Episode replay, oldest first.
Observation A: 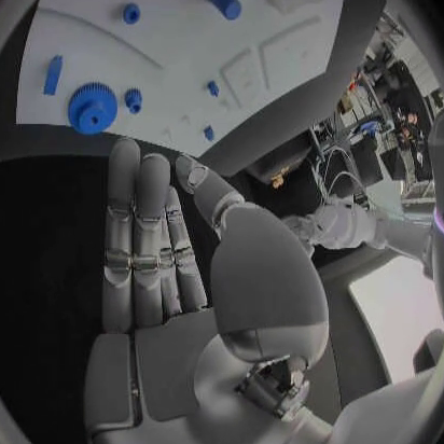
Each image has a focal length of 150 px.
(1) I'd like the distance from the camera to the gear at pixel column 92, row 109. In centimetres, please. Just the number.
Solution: 9.6
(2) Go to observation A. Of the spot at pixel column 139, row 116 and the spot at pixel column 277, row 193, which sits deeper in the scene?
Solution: spot at pixel column 277, row 193
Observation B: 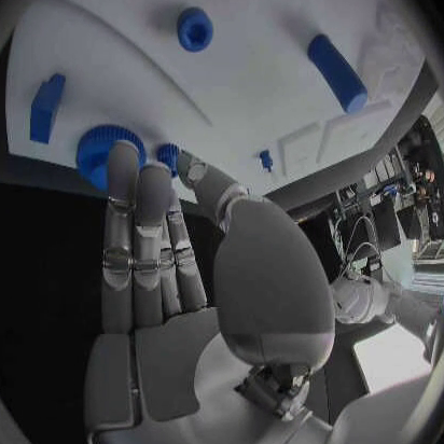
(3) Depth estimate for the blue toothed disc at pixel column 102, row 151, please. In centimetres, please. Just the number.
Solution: 7.8
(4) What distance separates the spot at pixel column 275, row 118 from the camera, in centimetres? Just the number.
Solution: 12.1
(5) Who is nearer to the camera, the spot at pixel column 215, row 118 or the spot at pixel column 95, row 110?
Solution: spot at pixel column 95, row 110
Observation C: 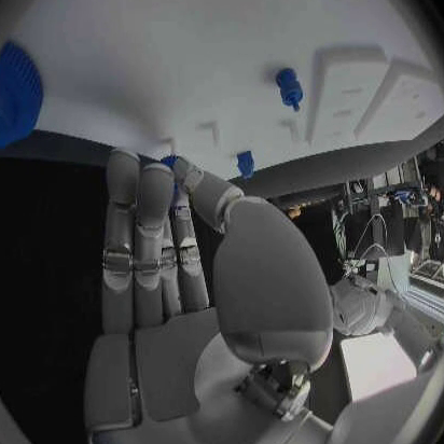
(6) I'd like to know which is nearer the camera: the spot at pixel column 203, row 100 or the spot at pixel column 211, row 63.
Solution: spot at pixel column 211, row 63
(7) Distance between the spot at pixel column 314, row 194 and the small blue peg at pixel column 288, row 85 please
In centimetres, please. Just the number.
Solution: 134.0
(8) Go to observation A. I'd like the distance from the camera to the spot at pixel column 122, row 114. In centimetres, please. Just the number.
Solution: 15.0
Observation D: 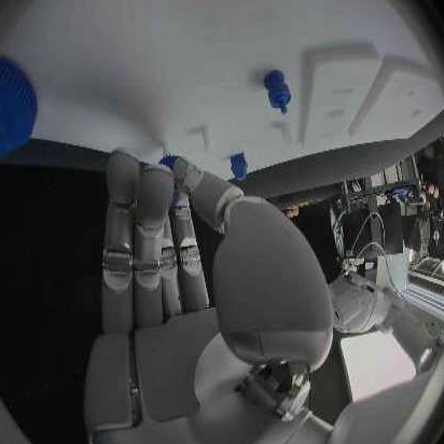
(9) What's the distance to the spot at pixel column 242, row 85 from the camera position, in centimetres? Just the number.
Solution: 7.9
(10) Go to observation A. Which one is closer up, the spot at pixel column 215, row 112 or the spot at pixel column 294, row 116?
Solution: spot at pixel column 215, row 112
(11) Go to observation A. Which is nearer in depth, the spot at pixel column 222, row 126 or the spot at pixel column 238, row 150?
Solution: spot at pixel column 222, row 126
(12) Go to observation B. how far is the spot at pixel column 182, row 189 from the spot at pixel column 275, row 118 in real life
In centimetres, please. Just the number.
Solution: 13.9
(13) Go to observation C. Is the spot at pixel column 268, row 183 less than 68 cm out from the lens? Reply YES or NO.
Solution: YES
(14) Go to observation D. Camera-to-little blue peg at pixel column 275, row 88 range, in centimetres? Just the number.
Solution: 7.1
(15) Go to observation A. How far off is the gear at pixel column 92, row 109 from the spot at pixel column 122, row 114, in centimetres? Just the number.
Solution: 5.9
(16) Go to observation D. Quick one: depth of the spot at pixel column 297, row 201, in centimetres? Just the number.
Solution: 131.5
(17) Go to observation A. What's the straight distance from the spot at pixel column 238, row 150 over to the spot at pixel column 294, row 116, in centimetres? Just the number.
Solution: 22.4
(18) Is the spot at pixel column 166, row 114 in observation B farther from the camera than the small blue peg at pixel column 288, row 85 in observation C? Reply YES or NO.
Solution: YES
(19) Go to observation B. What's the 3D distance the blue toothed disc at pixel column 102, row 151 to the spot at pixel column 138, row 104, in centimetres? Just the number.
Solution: 3.8
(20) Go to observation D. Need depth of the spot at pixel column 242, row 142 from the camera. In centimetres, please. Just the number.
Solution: 15.1
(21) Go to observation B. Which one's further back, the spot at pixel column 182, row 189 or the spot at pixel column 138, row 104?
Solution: spot at pixel column 182, row 189
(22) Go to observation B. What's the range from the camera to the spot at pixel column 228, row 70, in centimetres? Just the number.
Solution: 7.4
